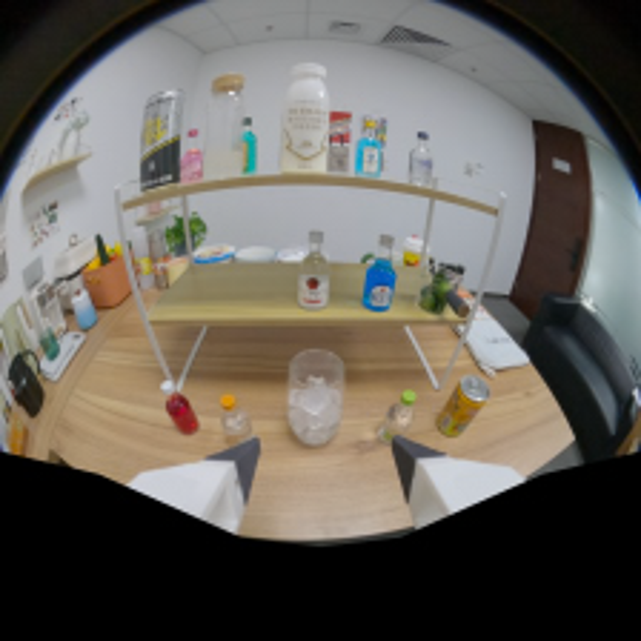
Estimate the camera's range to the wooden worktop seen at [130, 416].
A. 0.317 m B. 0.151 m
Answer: A. 0.317 m
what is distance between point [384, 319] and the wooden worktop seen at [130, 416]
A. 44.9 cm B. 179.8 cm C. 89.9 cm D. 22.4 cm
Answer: A. 44.9 cm
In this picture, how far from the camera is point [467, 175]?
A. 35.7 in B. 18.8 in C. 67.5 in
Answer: C. 67.5 in
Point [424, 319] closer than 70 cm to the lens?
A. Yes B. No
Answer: A. Yes
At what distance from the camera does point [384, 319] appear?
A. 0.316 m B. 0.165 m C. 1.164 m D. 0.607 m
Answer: A. 0.316 m
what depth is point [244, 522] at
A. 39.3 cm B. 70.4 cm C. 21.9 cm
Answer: C. 21.9 cm
